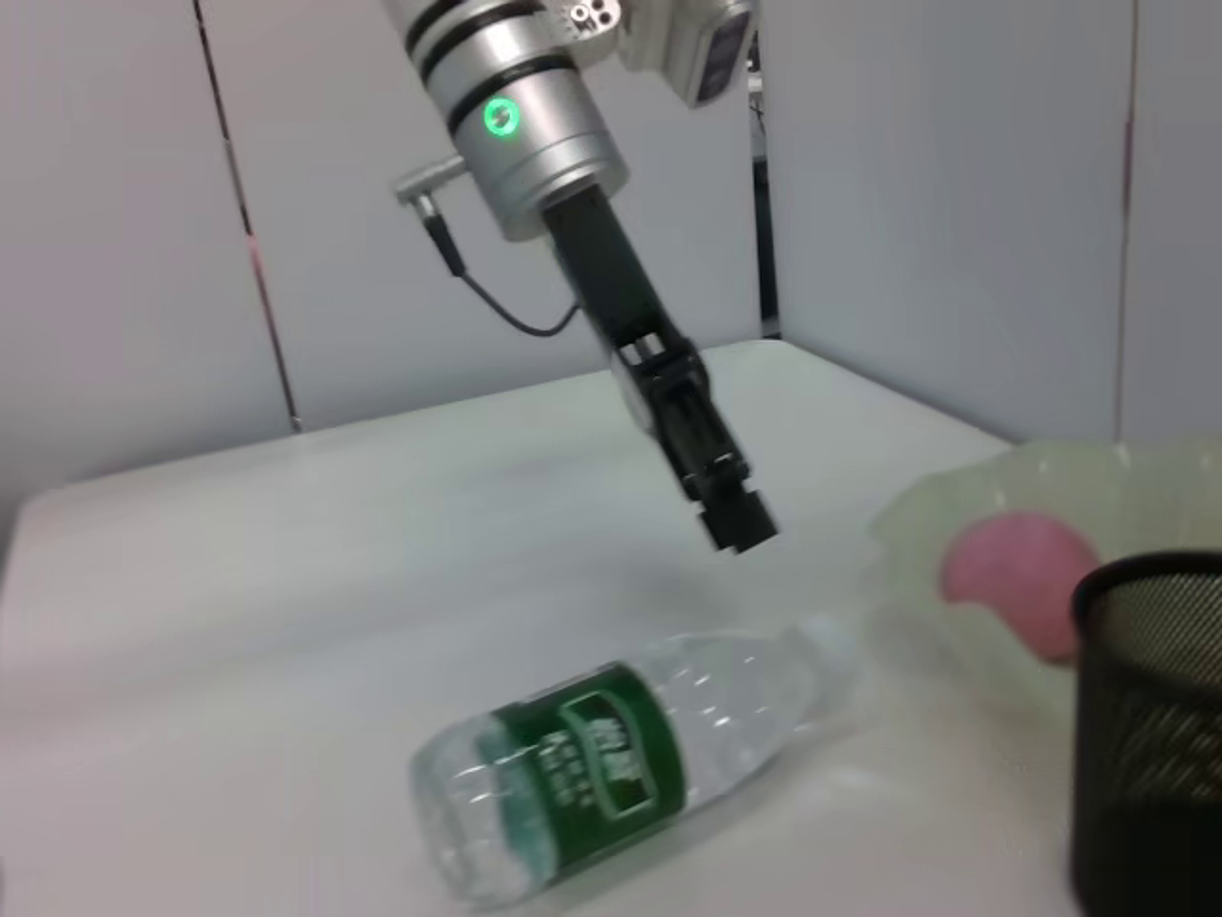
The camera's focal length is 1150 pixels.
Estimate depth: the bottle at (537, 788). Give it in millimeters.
Around 378mm.
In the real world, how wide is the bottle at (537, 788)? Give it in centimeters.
roughly 5.6cm
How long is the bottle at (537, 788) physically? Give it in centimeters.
close to 17.8cm
